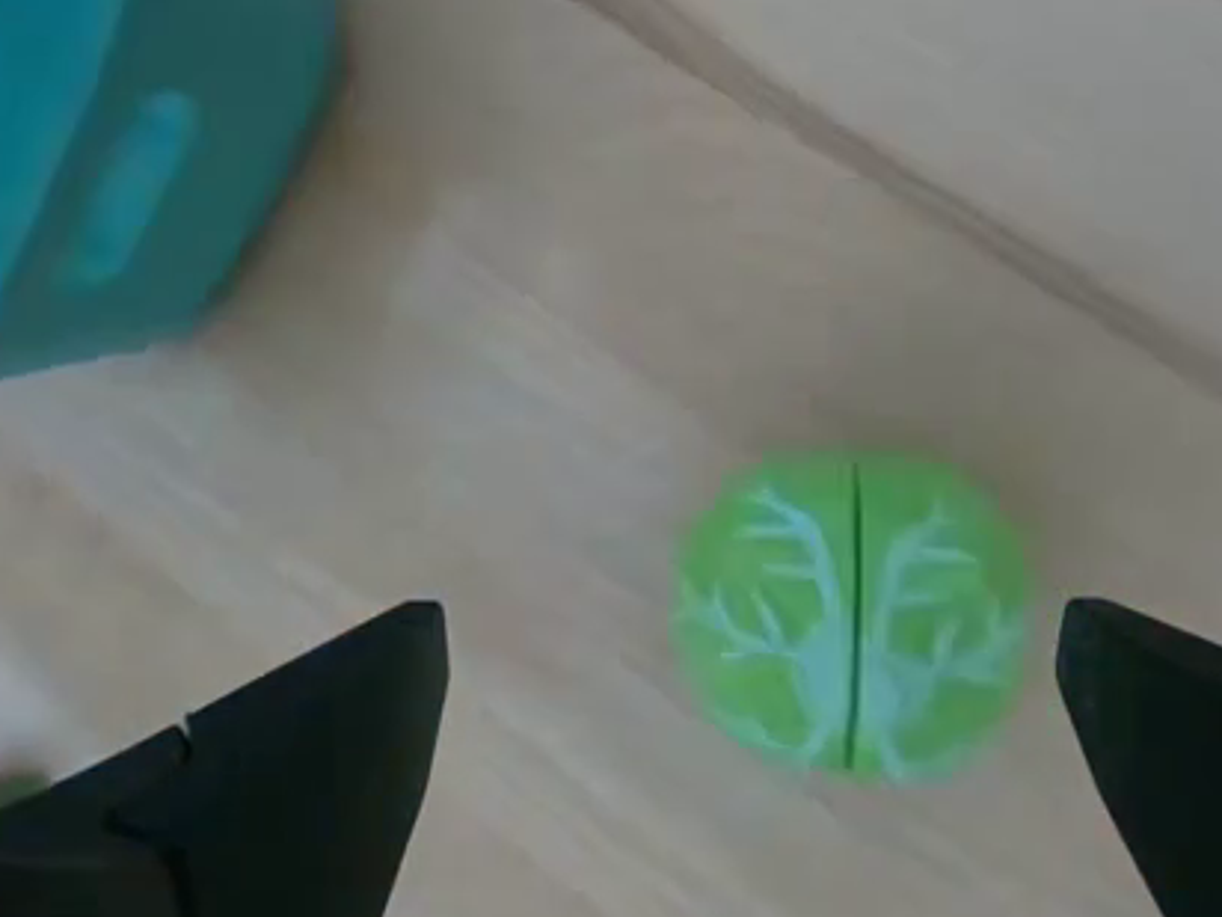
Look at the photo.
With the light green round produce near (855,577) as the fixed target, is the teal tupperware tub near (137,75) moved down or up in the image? down
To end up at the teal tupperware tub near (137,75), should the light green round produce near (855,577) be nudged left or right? left
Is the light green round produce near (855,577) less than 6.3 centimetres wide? Yes.
